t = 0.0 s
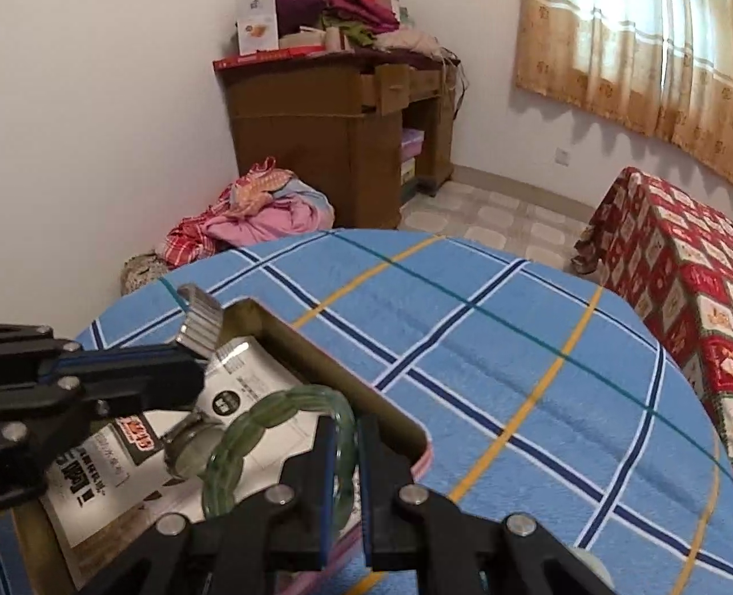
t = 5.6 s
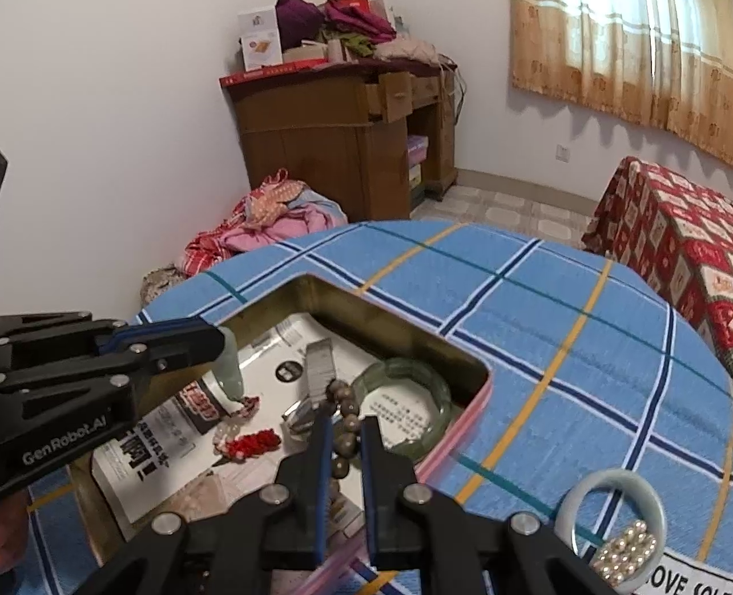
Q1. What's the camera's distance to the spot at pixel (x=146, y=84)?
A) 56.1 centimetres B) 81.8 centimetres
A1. B

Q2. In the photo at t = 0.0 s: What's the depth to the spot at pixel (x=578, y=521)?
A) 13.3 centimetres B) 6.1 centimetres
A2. A

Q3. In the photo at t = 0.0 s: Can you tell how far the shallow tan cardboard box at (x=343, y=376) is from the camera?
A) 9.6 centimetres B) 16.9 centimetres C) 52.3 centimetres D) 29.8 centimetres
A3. B

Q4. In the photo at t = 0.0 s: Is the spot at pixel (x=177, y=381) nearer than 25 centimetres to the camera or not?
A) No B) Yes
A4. B

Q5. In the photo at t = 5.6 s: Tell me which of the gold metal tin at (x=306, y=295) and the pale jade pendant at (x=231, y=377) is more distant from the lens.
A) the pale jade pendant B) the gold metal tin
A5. B

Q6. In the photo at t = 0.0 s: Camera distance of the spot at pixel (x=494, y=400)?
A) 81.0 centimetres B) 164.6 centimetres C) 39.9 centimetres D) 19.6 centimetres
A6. D

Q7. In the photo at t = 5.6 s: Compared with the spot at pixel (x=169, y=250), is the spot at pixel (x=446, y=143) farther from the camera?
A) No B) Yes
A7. B

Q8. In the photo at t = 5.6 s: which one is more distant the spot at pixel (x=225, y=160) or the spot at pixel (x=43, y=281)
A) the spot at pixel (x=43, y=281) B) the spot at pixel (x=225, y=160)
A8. B

